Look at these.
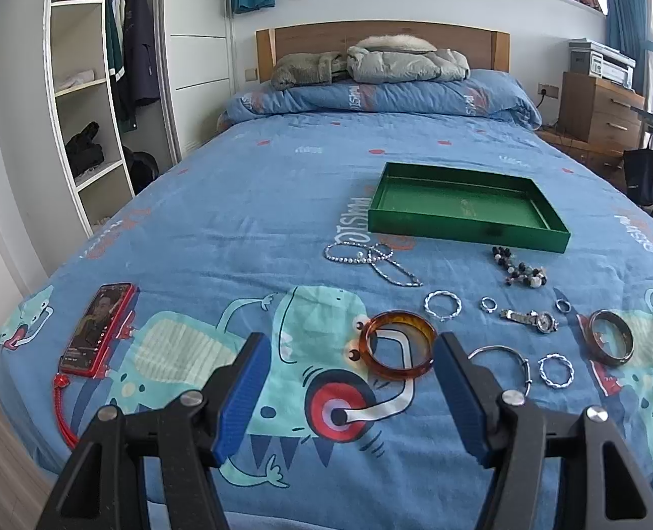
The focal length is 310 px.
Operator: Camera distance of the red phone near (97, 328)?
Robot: 32.1 centimeters.
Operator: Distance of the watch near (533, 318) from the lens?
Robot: 26.5 centimeters.
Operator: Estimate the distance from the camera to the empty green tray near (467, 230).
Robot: 37.8 centimeters.
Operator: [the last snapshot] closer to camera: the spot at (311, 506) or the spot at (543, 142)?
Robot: The spot at (311, 506).
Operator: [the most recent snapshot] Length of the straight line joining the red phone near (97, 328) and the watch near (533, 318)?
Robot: 52.2 centimeters.
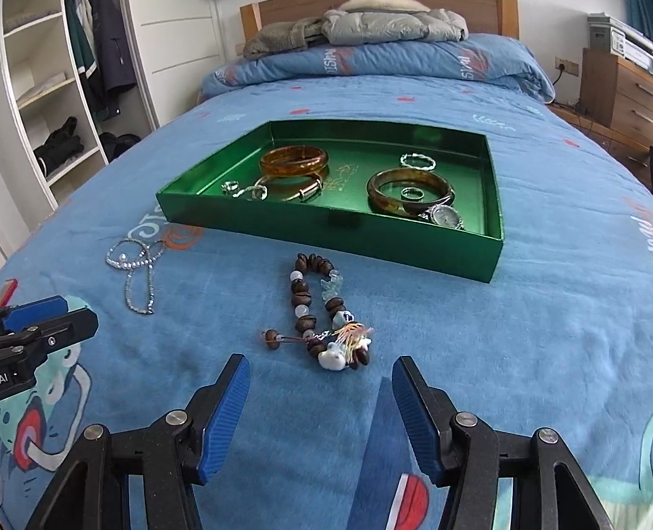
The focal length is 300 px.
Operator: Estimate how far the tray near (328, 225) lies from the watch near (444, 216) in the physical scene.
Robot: 8.0 centimeters.
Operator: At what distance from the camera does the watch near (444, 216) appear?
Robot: 19.2 centimeters.
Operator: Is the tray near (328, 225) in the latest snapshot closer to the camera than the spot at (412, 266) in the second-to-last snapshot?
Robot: Yes.
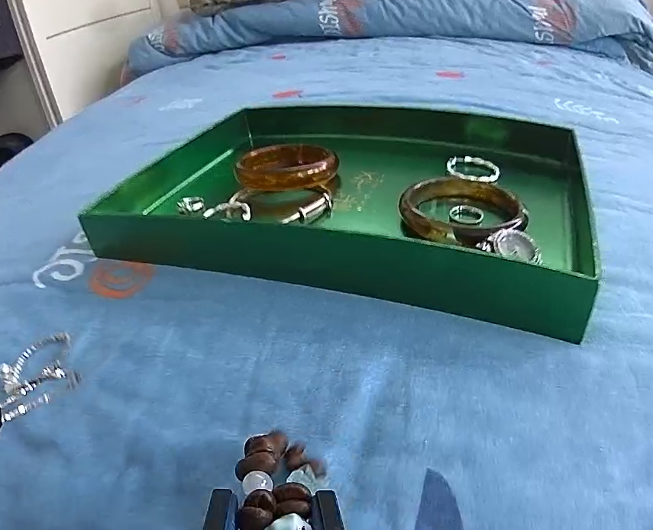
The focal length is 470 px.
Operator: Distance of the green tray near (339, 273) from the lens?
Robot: 22.1 centimeters.
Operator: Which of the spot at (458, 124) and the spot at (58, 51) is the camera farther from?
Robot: The spot at (58, 51).
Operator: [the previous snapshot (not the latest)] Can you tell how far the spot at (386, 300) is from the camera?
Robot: 16.8 centimeters.
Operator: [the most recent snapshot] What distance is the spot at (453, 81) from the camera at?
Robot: 61.3 centimeters.
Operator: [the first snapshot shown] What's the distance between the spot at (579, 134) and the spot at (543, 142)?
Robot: 78.1 centimeters.
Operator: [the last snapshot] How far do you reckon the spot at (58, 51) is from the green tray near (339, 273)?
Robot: 155.2 centimeters.
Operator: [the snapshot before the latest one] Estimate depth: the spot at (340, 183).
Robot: 28.0 centimeters.
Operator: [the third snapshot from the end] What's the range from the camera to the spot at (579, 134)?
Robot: 128.2 centimeters.
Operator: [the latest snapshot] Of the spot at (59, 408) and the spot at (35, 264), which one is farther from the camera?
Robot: The spot at (35, 264).
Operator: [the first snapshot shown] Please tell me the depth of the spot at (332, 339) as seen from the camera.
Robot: 29.1 centimeters.
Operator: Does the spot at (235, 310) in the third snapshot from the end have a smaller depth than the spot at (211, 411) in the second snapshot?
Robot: No.
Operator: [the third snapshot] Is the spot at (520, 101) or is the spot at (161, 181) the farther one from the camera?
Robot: The spot at (520, 101).
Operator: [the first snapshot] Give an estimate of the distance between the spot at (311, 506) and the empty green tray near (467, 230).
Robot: 36.2 centimeters.
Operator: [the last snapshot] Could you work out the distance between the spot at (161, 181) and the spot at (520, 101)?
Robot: 43.3 centimeters.
